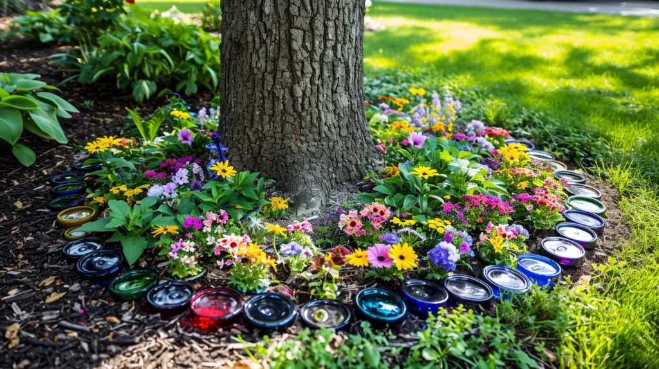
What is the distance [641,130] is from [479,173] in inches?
83.4

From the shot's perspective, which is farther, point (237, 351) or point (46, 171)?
point (46, 171)

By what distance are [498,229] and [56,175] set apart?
3088 mm

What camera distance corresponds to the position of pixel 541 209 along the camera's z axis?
2.76 metres

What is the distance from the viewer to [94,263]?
2.29 meters

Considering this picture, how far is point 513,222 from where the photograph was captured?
2.83 meters

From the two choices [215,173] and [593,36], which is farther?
[593,36]

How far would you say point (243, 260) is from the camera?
2.38 m

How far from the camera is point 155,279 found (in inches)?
86.2

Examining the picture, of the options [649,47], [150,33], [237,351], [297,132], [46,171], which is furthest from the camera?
[649,47]

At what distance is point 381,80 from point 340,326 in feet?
13.5

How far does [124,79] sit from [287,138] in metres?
2.72

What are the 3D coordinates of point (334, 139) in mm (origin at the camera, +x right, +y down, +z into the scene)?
(35, -293, 2873)

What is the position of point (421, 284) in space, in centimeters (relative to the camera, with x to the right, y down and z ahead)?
(45, 49, 220)

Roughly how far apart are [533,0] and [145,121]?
52.0 ft

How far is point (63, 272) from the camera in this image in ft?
7.43

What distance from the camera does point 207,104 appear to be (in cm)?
486

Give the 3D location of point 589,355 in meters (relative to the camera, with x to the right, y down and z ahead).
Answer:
(1.07, 0.70, 1.83)

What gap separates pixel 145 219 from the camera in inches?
94.4

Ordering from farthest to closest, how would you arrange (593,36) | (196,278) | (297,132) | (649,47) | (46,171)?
(593,36) → (649,47) → (46,171) → (297,132) → (196,278)

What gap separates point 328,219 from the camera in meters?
2.66

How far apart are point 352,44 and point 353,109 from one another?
419 millimetres

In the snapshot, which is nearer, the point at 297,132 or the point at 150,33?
the point at 297,132
